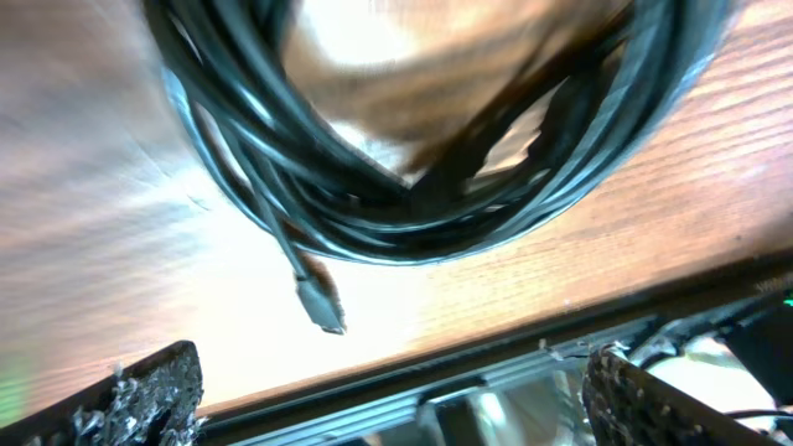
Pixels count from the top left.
Q: If we want the metal rail seen at <496, 384> and the silver-tipped plug seen at <320, 301> less likely to touch, which way should the silver-tipped plug seen at <320, 301> be nudged sideways in the picture, left or right?
A: left
Q: If y grows downward from the top of the photo, does the silver-tipped plug seen at <320, 301> have a smaller y than the metal rail seen at <496, 384>?
A: yes
Q: With depth measured from the camera, does `depth(the metal rail seen at <496, 384>) > depth(the silver-tipped plug seen at <320, 301>)` hold?
A: yes
Q: Quick one, camera's view: which side of the metal rail seen at <496, 384> is farther from the gripper, right or left?
A: right
Q: If a point cloud filter discards everything nearer than a cutoff distance, which of the metal rail seen at <496, 384> or the silver-tipped plug seen at <320, 301> could survive while the other is cut?
A: the metal rail
